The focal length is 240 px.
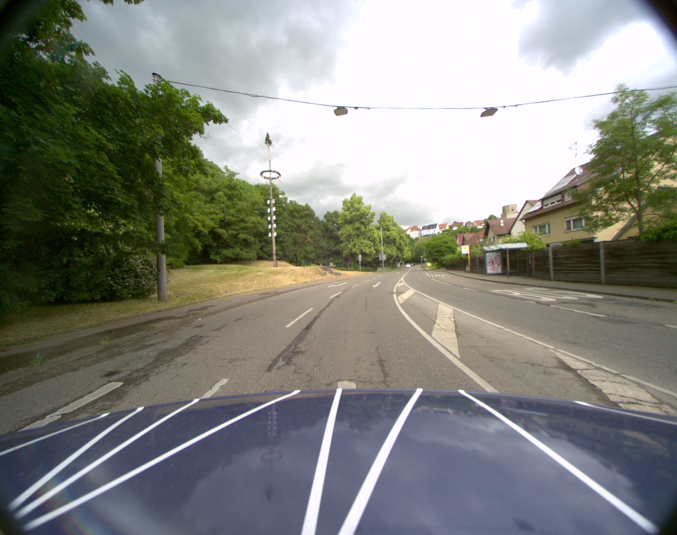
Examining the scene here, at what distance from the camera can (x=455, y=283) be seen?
63.0 ft

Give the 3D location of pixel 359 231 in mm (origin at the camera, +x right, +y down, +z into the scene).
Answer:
(3778, -7278, 44793)

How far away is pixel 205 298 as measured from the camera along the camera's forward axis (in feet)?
38.8

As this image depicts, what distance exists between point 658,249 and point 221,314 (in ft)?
55.4

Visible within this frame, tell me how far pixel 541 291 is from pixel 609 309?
4.50 metres

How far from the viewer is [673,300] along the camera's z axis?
7735mm

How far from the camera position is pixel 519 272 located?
19.4m

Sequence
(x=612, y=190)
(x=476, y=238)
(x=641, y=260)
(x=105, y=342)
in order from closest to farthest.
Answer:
(x=105, y=342), (x=641, y=260), (x=612, y=190), (x=476, y=238)

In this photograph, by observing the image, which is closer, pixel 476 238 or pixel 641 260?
pixel 641 260

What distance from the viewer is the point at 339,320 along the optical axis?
7569 mm

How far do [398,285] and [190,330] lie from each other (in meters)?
15.2

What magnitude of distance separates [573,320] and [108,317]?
14.4 meters

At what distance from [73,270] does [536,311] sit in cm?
1425

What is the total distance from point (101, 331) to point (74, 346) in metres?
1.45

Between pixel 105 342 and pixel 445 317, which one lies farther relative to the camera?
pixel 445 317

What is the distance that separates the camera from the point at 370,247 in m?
43.8

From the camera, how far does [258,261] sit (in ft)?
144

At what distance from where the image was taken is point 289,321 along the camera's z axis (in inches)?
298

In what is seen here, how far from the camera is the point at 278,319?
8020 mm

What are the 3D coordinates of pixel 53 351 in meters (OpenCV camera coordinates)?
(-6.20, 1.75, 5.14)

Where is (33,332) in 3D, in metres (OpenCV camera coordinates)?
(-8.25, 1.67, 6.41)

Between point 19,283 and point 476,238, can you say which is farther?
point 476,238

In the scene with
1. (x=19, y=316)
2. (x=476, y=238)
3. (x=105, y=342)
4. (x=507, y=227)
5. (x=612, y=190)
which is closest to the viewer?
(x=105, y=342)
